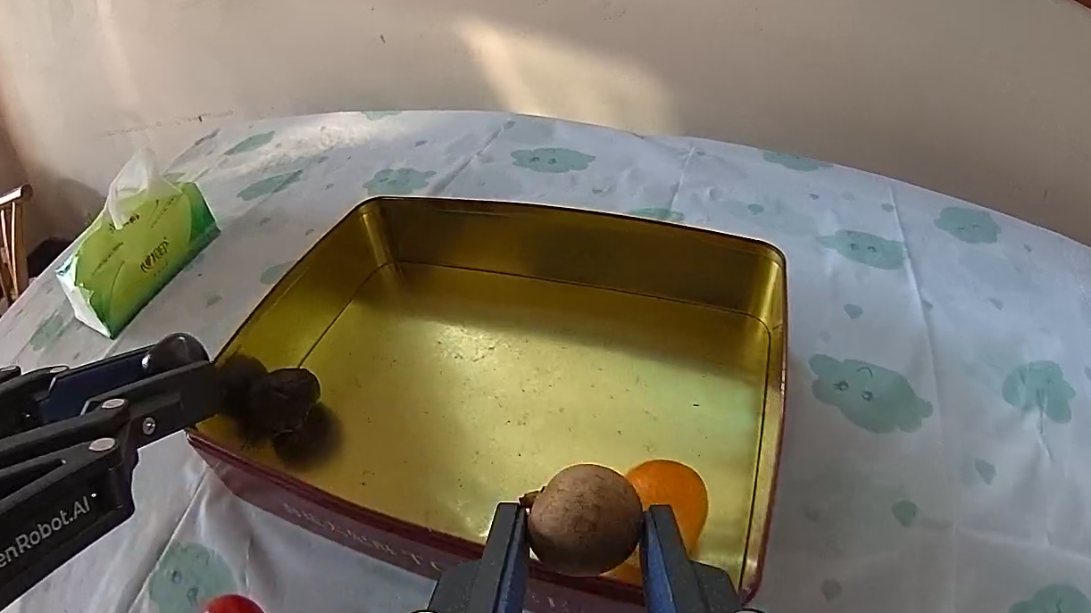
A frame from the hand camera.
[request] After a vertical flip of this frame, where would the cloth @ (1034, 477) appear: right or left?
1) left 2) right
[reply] 2)
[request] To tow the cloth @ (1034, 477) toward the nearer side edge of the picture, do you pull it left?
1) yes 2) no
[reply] 2)
